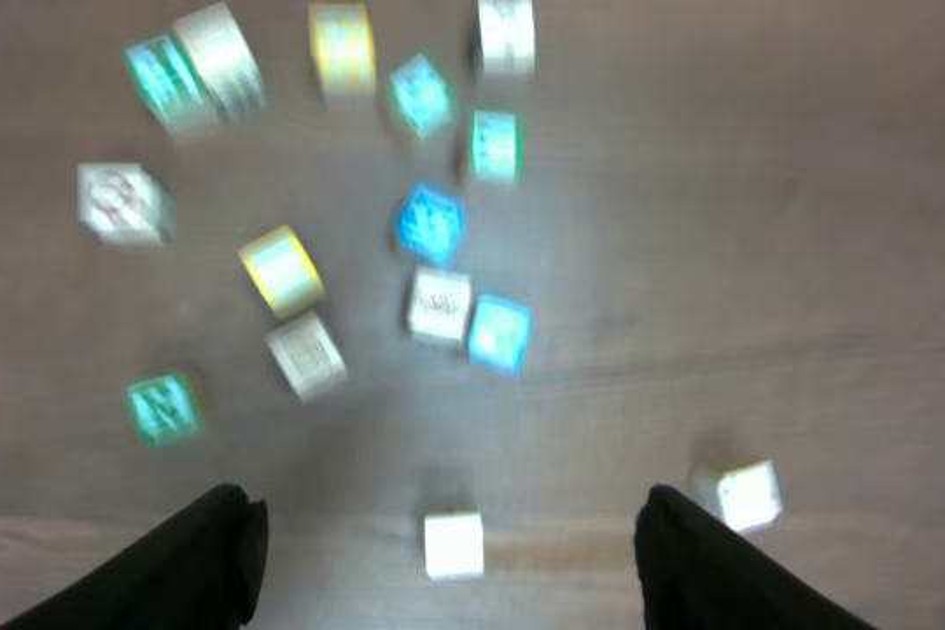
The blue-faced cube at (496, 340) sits twenty-two centimetres from the gripper's fingertips.
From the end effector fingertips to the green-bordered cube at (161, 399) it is twenty-four centimetres.
